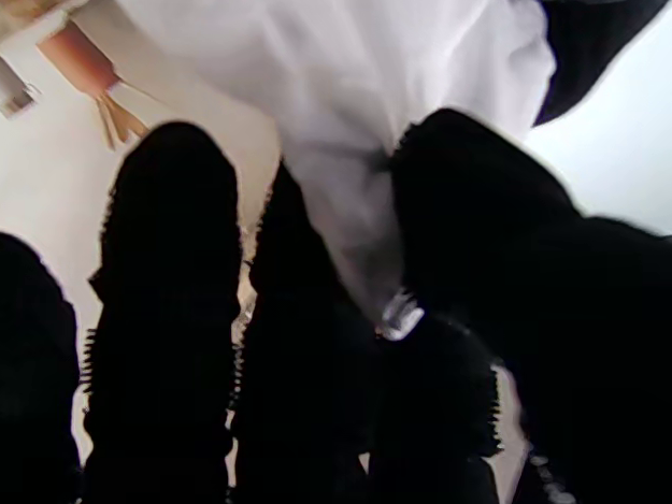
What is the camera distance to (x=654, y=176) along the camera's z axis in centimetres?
284.2

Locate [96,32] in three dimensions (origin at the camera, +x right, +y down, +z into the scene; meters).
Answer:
(-0.327, -0.298, 0.791)

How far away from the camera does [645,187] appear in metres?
2.911

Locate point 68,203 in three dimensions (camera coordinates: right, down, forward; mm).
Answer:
(-341, -62, 725)

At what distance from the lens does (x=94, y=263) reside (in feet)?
2.382

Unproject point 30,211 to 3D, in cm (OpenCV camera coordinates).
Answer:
(-37.6, -5.0, 69.4)

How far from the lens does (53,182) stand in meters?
0.719

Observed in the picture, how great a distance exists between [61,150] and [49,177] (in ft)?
0.134

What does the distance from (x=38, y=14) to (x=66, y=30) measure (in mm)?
137

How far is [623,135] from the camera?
265.2 cm

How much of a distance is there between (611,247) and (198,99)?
0.871 meters

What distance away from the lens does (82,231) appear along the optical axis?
0.727m

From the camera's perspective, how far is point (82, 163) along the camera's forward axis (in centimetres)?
74.6

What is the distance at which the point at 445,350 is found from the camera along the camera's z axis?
0.355 feet

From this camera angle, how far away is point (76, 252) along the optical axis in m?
0.717
